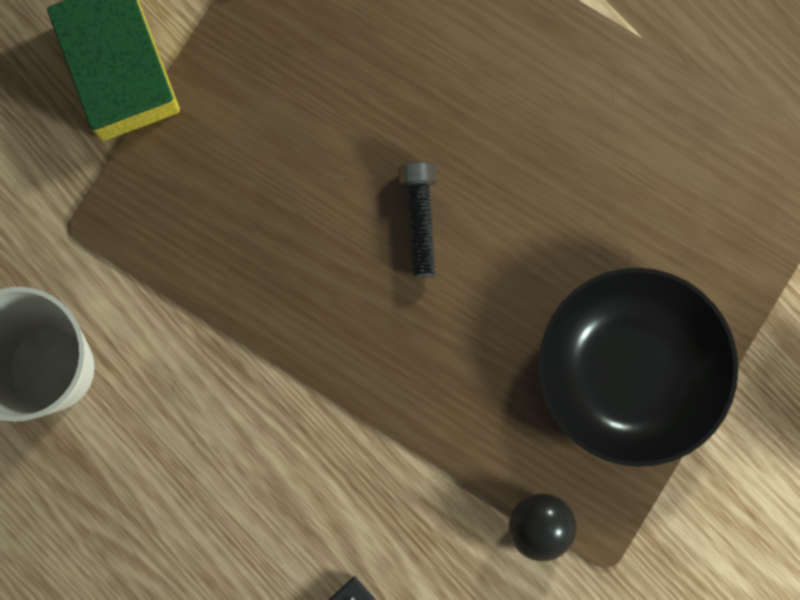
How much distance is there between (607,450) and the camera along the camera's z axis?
1.092m

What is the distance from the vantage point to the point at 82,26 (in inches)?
43.89

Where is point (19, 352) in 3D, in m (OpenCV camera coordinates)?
(-0.247, 0.034, 1.125)

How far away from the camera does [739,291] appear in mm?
1127

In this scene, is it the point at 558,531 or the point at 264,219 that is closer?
the point at 558,531

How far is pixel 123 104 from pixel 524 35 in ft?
0.879

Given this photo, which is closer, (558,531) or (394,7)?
(558,531)

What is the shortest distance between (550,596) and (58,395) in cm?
34.2

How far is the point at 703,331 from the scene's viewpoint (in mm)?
1108

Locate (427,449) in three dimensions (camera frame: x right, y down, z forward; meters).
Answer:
(0.018, 0.096, 1.116)

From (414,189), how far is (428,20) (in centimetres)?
12.0

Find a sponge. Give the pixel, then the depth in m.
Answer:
(113,64), 1.111 m

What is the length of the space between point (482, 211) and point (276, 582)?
0.901 feet

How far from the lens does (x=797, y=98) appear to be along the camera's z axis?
6.632ft

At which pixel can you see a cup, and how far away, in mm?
[40,355], 1125 mm

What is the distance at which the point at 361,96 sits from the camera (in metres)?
1.146

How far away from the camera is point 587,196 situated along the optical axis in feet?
3.728

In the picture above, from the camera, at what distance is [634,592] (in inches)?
43.53
